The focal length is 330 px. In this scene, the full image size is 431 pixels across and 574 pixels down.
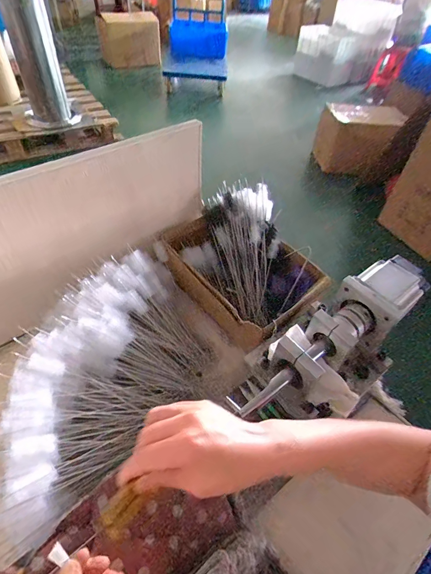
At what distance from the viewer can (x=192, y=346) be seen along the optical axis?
55.9 centimetres

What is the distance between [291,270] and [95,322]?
1.171 ft

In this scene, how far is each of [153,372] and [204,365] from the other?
0.299 ft

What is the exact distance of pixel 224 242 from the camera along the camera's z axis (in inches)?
25.35

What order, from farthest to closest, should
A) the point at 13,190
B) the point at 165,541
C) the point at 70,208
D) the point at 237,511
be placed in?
the point at 70,208
the point at 13,190
the point at 237,511
the point at 165,541

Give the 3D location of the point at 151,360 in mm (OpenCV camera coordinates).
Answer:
(-98, 112, 505)

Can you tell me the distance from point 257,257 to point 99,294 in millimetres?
298

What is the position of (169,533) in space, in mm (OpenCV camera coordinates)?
(-52, 275, 370)

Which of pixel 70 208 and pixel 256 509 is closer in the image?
pixel 256 509

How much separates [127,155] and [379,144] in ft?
6.010

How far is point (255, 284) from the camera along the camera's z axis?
0.621m

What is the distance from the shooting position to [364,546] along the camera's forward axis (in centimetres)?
40.8

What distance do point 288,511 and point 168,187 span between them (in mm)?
525

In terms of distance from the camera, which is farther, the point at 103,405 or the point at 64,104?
the point at 64,104

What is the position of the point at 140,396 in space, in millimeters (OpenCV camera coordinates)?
(-106, 155, 468)

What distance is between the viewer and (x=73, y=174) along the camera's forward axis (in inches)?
19.63

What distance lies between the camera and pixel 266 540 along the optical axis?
0.397 metres

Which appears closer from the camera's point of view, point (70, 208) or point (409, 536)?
point (409, 536)

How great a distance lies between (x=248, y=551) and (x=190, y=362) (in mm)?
253

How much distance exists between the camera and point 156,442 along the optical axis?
0.909 ft

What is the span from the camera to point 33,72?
2271 millimetres

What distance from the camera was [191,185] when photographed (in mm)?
632

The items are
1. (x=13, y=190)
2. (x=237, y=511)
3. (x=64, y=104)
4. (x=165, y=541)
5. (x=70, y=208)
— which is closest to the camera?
(x=165, y=541)
